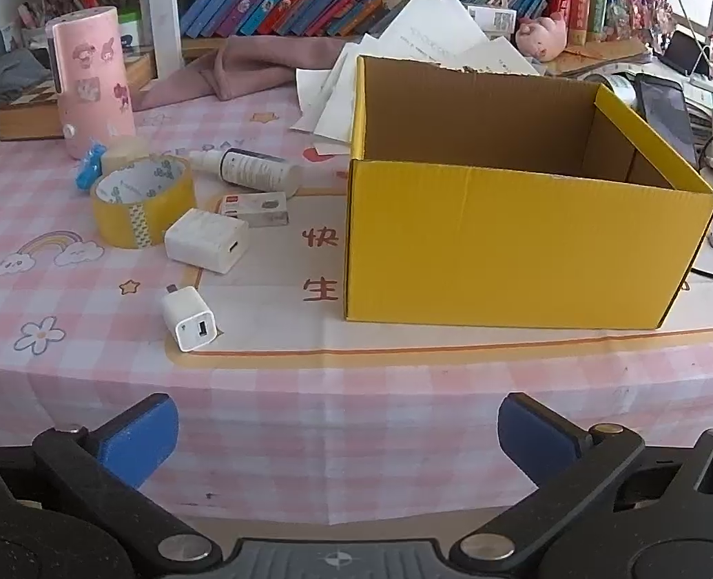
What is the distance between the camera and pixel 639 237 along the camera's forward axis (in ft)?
0.928

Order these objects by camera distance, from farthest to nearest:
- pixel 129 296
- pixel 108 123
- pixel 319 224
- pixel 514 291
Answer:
pixel 108 123 → pixel 319 224 → pixel 129 296 → pixel 514 291

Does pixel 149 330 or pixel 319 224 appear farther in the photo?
pixel 319 224

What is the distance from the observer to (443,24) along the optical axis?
0.689 meters

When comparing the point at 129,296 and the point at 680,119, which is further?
the point at 680,119

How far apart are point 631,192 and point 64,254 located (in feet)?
1.381

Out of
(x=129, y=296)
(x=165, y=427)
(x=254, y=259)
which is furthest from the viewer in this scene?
(x=254, y=259)

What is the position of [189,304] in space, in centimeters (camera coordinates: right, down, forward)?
(-10.3, 1.0, 30.8)

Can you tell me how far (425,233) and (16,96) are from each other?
62.6 cm

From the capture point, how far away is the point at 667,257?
293mm

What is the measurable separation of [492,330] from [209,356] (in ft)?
0.608

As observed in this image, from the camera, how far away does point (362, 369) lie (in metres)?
0.311

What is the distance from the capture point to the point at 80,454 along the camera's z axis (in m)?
0.075

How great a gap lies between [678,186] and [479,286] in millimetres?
171

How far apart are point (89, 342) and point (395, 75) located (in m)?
0.316

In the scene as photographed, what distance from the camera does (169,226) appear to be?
392 millimetres

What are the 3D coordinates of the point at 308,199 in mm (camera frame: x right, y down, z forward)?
(-42, -81, 455)

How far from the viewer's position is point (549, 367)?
316mm

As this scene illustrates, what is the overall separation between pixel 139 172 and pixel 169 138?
0.142m

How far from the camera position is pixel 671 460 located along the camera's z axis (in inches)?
3.00

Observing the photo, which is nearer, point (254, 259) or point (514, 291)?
point (514, 291)

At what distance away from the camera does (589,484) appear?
0.070 metres

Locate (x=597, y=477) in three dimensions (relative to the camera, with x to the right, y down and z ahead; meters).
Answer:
(0.039, 0.030, 0.072)
